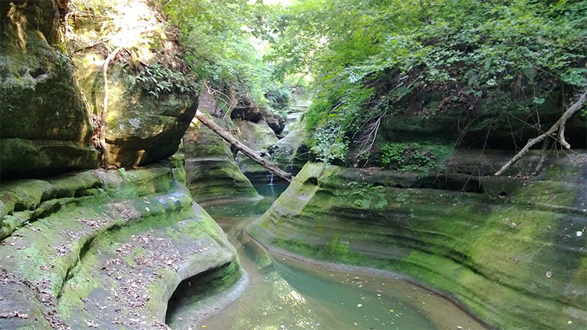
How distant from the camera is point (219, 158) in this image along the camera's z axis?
18609 millimetres

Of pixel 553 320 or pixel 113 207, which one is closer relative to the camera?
pixel 553 320

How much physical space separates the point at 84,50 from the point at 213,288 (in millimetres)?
6037

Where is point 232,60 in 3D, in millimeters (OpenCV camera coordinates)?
(-3010, -5136, 16219)

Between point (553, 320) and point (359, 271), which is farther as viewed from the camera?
point (359, 271)

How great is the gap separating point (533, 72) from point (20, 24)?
881 cm

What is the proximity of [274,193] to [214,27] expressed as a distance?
13642 millimetres

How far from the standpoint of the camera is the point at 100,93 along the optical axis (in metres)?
7.20

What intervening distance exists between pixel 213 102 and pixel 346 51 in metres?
12.1

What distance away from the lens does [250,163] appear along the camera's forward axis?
2500cm

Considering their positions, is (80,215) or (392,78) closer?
(80,215)

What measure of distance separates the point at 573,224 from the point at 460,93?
149 inches

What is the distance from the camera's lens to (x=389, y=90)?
981cm

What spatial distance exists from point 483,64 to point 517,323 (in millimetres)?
5199

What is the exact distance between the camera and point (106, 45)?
7.64m

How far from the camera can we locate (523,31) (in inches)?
240

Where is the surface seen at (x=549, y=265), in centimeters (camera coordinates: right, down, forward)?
(429, 169, 554)

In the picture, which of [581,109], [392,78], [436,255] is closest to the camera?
[581,109]

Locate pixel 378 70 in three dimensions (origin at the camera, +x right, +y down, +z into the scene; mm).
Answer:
(2156, -2397, 8328)

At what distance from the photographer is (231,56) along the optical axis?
614 inches

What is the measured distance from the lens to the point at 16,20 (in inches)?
171

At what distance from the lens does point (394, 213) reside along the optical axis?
8.85 m

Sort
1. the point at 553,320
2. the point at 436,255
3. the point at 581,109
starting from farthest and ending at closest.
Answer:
the point at 436,255, the point at 581,109, the point at 553,320
